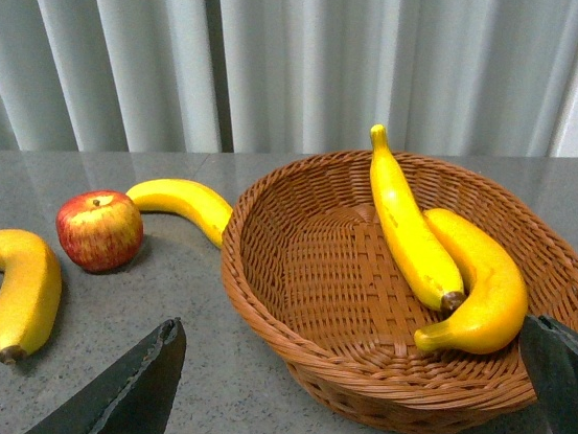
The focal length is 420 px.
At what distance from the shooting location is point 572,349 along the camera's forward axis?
3.06 inches

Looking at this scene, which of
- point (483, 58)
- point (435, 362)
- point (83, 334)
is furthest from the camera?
point (483, 58)

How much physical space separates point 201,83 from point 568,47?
54.0cm

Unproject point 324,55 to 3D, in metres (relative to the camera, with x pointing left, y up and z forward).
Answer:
(-0.052, 0.234, 0.612)

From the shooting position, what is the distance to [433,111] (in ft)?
2.190

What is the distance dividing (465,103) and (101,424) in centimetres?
68.8

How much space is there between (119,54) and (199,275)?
1.373 ft

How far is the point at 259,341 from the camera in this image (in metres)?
0.305

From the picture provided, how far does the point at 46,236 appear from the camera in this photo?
0.449 m

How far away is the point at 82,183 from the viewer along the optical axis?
57.6 cm

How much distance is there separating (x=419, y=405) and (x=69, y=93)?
26.34 inches

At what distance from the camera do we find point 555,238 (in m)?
0.300

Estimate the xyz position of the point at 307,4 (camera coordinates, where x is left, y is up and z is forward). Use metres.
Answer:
(-0.026, 0.290, 0.578)

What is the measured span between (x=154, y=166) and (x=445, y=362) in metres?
0.505

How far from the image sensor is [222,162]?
25.37 inches

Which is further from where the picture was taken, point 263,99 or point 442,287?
point 263,99

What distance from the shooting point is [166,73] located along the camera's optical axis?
0.668 meters

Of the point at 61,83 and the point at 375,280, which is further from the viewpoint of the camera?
the point at 61,83

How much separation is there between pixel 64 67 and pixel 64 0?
0.089 m

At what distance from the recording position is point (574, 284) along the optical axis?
0.852 ft

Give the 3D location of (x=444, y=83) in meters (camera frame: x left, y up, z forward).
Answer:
(-0.243, 0.208, 0.644)

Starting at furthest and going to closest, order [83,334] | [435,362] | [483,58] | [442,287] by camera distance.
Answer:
[483,58]
[83,334]
[442,287]
[435,362]

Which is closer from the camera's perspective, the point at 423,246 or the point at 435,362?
the point at 435,362
